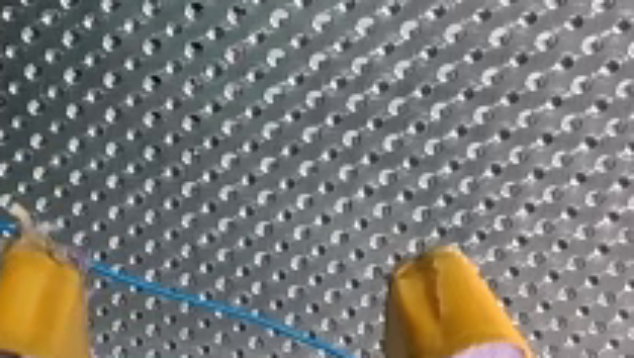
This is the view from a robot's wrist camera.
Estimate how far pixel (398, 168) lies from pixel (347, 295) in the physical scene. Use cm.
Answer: Somewhere around 8.2 cm.
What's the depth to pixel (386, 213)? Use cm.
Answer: It's 46.4 cm away.
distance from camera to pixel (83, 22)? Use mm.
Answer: I'd estimate 418 mm.
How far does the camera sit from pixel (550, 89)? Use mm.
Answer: Approximately 425 mm.
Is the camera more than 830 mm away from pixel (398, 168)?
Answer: no
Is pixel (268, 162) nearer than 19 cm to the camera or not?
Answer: no
